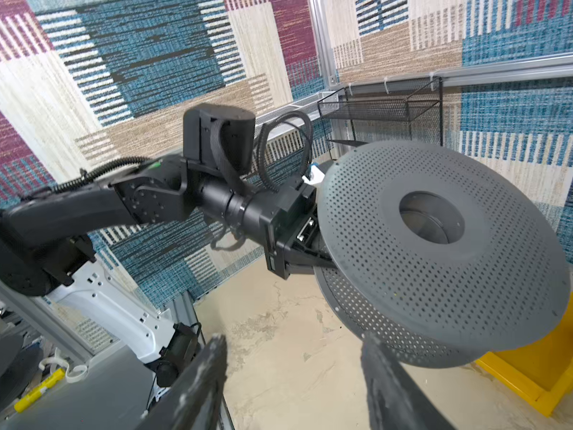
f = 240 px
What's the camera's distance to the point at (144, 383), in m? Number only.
0.592
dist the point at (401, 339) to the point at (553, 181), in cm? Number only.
57.1
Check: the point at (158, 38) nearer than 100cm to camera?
yes
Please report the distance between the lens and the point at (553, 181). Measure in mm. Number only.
485
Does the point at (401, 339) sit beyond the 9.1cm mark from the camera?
yes
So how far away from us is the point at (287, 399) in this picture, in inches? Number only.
18.5
